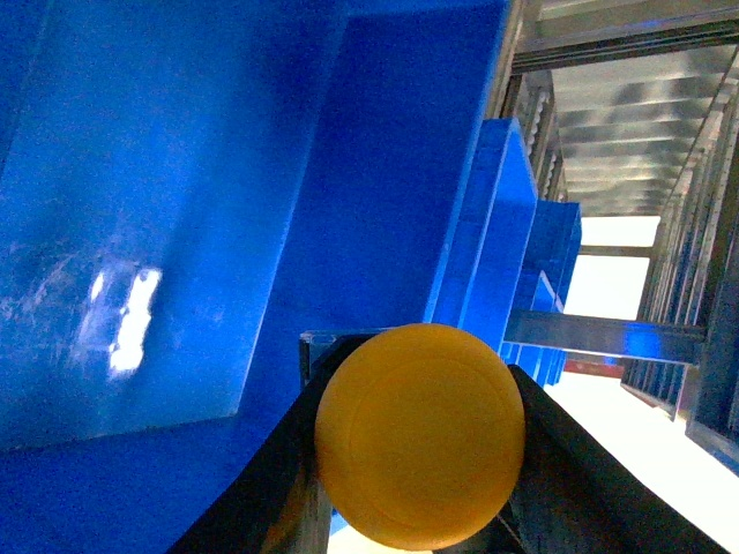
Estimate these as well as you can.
Q: How far does the surface at (464, 383) lie from the point of view of this shot in cm? Answer in JSON.
A: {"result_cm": 8.0}
Q: What's the distance to the surface at (27, 177) from the camera position in cm? Answer in JSON.
A: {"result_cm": 26.0}
Q: Please tell me the depth of the surface at (247, 299) as seen from the camera. [cm] Answer in JSON.
A: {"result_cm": 42.2}
